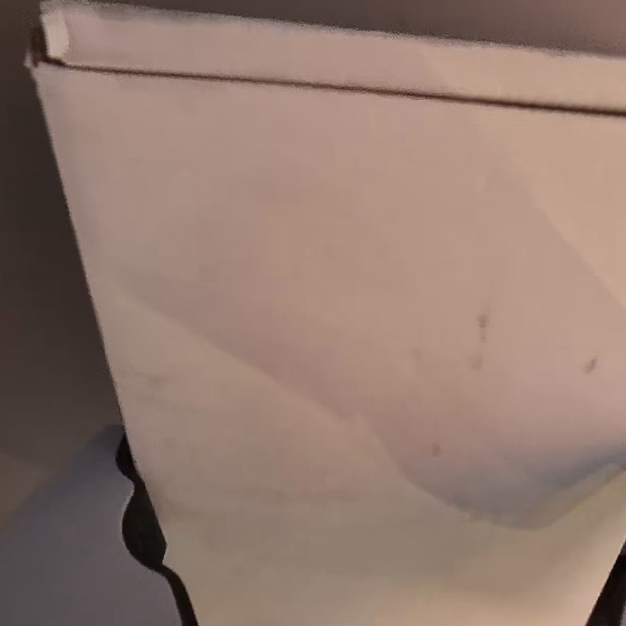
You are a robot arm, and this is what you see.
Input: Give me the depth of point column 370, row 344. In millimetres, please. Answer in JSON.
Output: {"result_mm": 93}
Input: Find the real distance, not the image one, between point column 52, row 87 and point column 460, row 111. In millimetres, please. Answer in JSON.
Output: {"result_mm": 51}
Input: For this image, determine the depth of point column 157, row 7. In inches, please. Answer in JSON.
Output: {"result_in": 5.0}
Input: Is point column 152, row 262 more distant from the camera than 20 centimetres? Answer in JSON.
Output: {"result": false}
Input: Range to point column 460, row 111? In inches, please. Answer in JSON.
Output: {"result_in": 3.1}
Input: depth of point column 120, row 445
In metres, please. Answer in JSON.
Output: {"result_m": 0.116}
